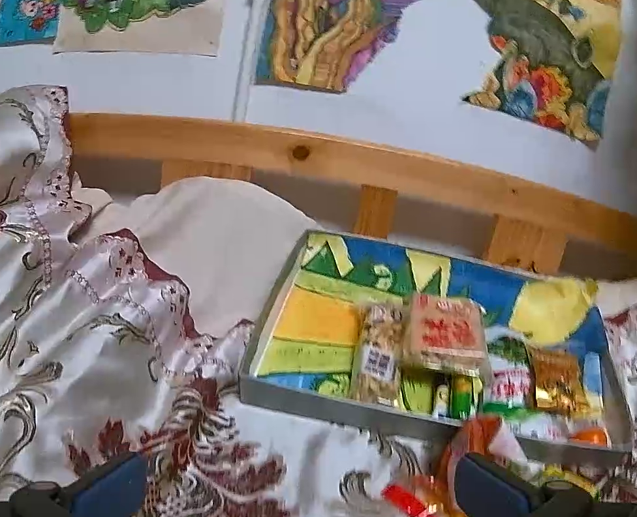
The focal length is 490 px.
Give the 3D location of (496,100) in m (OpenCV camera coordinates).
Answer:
(0.255, -0.236, 0.645)

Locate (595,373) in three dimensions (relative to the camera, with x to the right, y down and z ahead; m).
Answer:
(0.289, 0.107, 0.432)

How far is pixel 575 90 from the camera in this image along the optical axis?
0.635 meters

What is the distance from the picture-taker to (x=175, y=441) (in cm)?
29.8

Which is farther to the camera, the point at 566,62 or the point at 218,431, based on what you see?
the point at 566,62

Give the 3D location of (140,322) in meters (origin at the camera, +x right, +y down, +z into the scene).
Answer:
(-0.149, 0.051, 0.385)

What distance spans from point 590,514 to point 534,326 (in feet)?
1.577

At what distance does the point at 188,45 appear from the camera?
618 mm

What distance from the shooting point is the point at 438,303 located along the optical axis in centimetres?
45.8

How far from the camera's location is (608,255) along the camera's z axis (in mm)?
654

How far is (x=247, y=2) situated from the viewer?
1.974 feet

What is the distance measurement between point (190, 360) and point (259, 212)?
209 mm

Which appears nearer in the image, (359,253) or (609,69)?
(359,253)

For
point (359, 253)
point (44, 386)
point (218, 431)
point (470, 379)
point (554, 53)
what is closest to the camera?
point (44, 386)

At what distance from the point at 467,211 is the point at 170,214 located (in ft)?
1.269

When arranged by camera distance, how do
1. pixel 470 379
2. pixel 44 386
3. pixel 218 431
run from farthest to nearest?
pixel 470 379, pixel 218 431, pixel 44 386

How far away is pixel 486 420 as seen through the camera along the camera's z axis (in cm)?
31.5

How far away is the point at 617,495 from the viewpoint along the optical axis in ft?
0.964

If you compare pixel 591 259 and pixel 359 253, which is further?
pixel 591 259

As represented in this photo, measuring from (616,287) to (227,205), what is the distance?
51.7cm

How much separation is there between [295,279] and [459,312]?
0.608 ft

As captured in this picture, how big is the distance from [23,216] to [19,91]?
0.558 feet

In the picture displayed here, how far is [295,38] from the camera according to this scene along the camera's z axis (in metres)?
0.619
